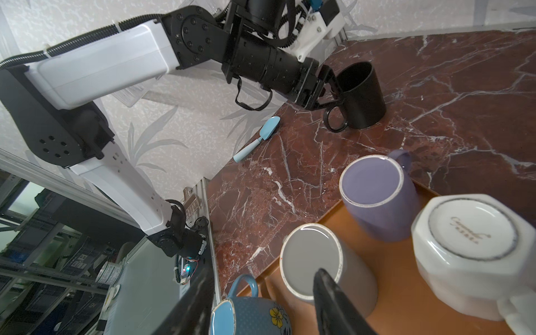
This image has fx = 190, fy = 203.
When the black mug at (360,102) and the purple mug at (377,187) are compared, the object closer to the robot's fingertips is the purple mug.
direction to move the purple mug at (377,187) to reach the white mug at (473,241), left or right: right
Judged by distance to the camera, the white mug at (473,241) versus the black mug at (360,102) is closer.
Considering only the image's vertical axis, the way the purple mug at (377,187) lies from the white mug at (473,241) is up.
